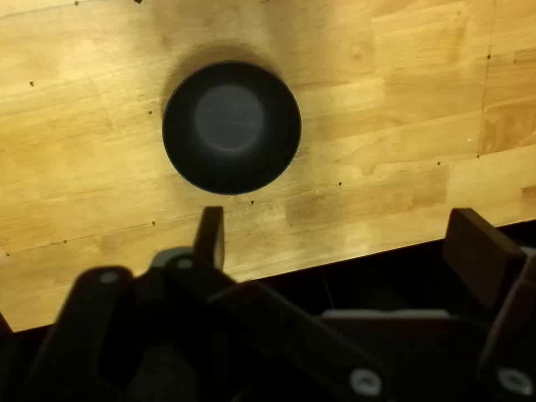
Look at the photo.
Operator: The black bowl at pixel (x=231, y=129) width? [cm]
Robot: About 17.0 cm.
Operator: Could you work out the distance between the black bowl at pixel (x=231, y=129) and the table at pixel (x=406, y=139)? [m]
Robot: 0.252 m
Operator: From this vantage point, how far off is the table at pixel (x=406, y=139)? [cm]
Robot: Around 58.8 cm.
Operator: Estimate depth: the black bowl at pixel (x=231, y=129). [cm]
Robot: Maybe 53.8 cm.
